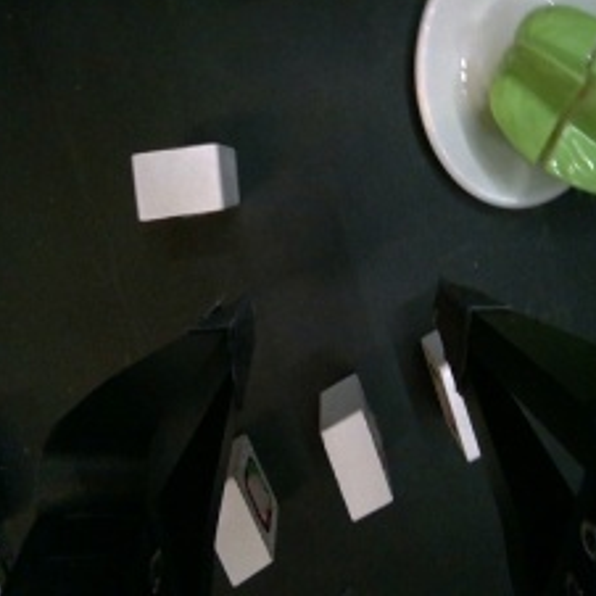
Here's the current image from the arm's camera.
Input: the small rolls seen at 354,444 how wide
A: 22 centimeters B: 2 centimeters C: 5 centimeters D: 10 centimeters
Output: B
